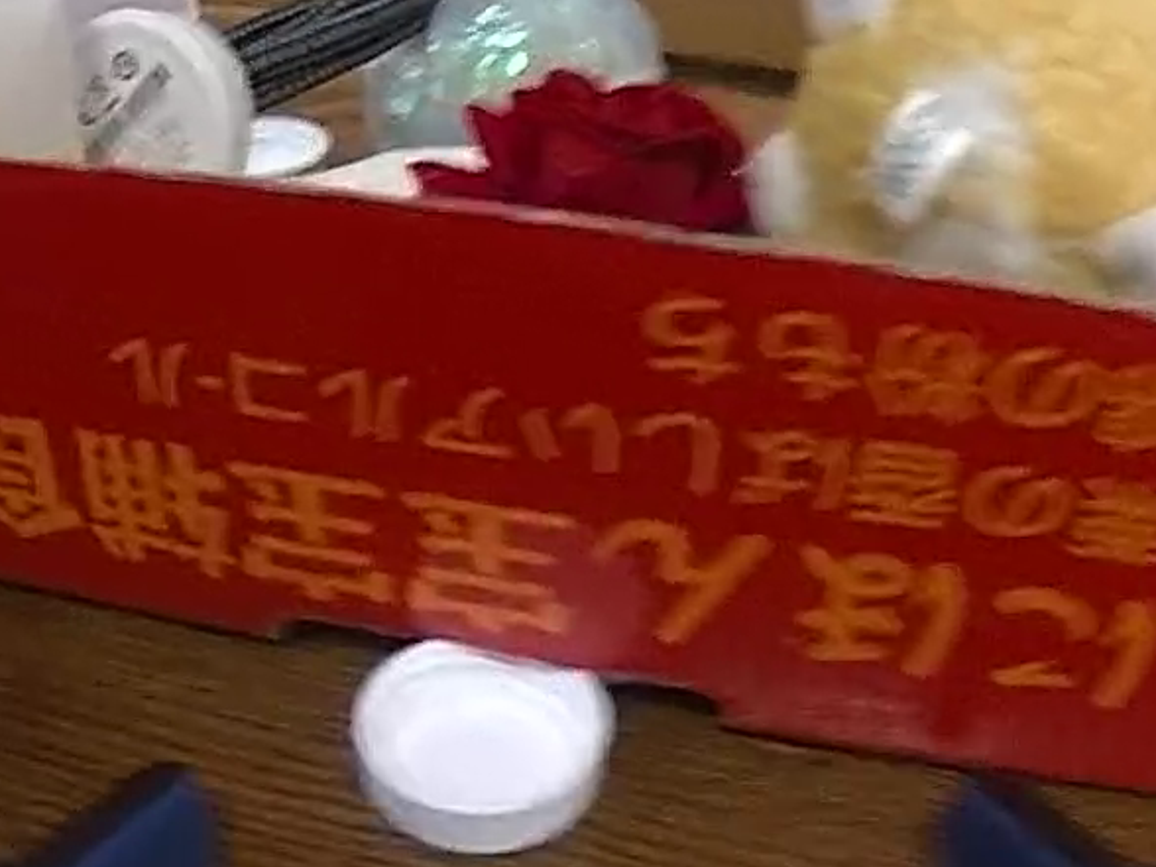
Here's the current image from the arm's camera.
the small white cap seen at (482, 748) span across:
3.1 cm
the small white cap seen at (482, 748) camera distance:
17.1 cm
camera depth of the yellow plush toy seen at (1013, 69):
14.4 cm
